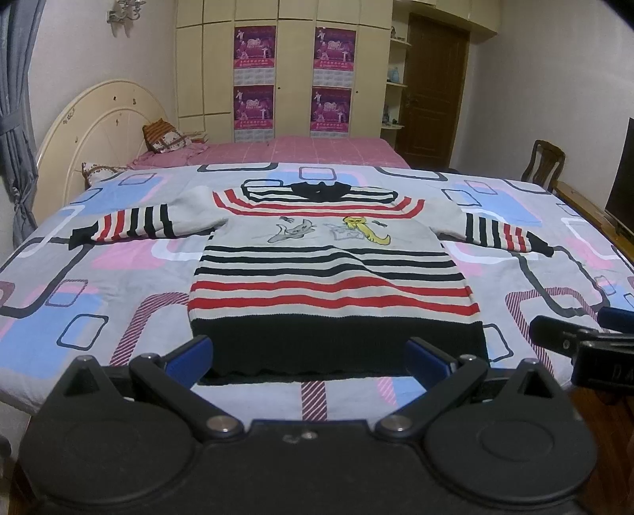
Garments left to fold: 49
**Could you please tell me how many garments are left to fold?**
49 garments

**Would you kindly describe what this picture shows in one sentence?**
A long-sleeved sweater lies spread out on a patterned bed cover in a bedroom, with black gripper parts in the foreground and cream cabinets behind.

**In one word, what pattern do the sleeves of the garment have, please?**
Stripes

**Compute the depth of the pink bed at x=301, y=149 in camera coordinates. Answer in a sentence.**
The depth of the pink bed at x=301, y=149 is 6 feet.

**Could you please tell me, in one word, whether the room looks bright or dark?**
Bright

